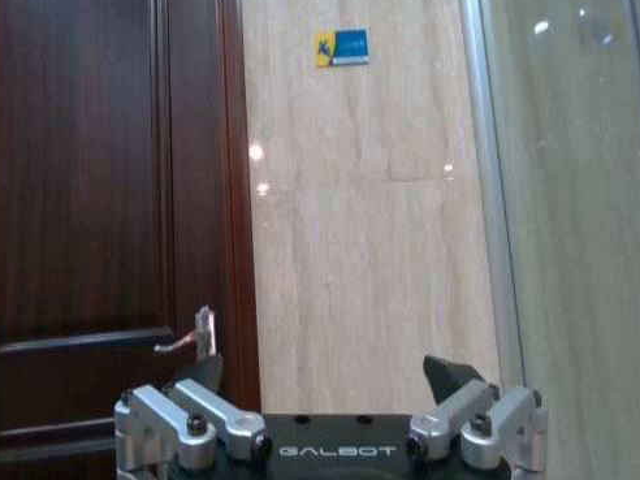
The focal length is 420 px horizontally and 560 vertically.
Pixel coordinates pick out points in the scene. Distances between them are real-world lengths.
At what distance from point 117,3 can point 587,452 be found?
123.8 cm

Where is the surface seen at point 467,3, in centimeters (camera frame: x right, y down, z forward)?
(32.5, -39.3, 93.2)

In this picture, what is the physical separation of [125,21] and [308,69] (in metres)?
0.459

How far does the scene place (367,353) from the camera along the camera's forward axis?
33.06 inches

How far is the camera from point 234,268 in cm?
82.1

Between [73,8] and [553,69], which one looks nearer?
[553,69]

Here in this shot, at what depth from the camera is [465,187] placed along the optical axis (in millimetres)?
899

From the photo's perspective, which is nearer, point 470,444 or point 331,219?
point 470,444

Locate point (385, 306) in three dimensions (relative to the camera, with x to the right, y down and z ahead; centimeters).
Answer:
(13.1, 10.0, 85.5)

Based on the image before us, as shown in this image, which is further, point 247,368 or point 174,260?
point 174,260

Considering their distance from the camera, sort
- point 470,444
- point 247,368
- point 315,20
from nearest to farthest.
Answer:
point 470,444 < point 247,368 < point 315,20

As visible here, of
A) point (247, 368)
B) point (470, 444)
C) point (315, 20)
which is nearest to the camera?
point (470, 444)

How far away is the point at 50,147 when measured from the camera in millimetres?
920

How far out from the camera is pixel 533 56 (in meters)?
0.897

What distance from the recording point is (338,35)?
91.7cm

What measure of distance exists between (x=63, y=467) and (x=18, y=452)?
96 mm

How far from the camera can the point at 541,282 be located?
87.8 centimetres

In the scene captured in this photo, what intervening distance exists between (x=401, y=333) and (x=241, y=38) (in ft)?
1.861

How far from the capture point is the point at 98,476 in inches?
33.62

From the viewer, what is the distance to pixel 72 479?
2.785 feet

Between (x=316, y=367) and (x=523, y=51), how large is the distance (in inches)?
26.18

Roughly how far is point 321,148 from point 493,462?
30.89 inches

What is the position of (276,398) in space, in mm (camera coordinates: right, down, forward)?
(-86, 231, 816)
